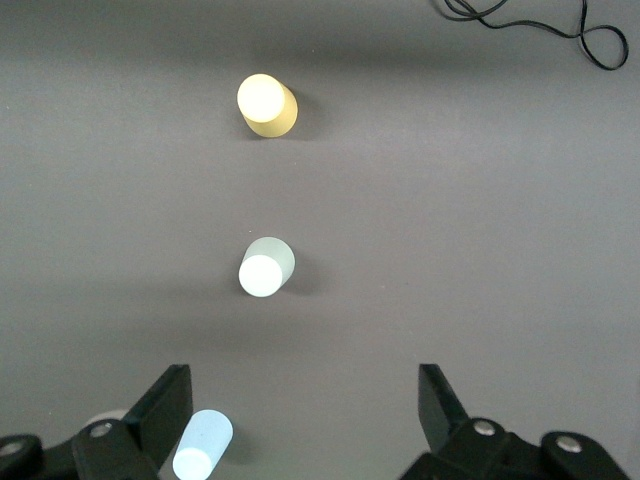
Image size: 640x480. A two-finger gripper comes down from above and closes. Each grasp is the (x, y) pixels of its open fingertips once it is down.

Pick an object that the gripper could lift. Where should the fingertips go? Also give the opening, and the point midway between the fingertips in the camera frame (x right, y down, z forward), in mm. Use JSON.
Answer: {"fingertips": [[241, 251], [290, 283]], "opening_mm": 78, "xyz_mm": [-76, 35, 520]}

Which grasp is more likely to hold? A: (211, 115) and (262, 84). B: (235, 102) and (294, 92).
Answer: B

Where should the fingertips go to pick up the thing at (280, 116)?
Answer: [[243, 127], [291, 85]]

